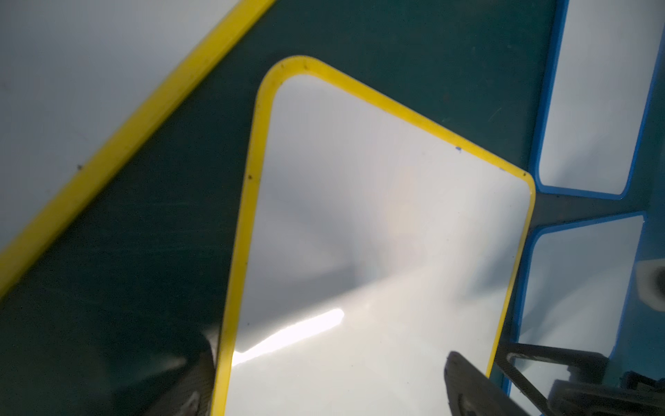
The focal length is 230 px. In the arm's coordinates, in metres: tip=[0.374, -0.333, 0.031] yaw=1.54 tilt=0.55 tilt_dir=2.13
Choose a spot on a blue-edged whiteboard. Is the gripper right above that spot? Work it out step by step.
Blue-edged whiteboard: at (580, 260)
Where the gripper would land: (310, 325)
Gap right in the picture ≈ 0.292 m
Gap up in the picture ≈ -0.014 m, ignoring height (the point only appears above the landing spot because of the viewpoint)
Picture right, in the arm's axes = (cos(yaw), sin(yaw)) = (cos(1.54), sin(1.54)) = (0.031, 1.000)
Picture up, in the arm's axes = (-sin(yaw), cos(yaw)) = (-1.000, 0.031)
Move = gap right × picture right + gap up × picture up = 0.292 × (0.031, 1.000) + (-0.014) × (-1.000, 0.031) = (0.023, 0.292) m
New position = tip + move = (0.374, -0.333) + (0.023, 0.292) = (0.397, -0.041) m
Distance to move = √(0.023² + 0.292²) = 0.293 m
Lined up (within 0.02 m)? 0.293 ≥ 0.02, so no
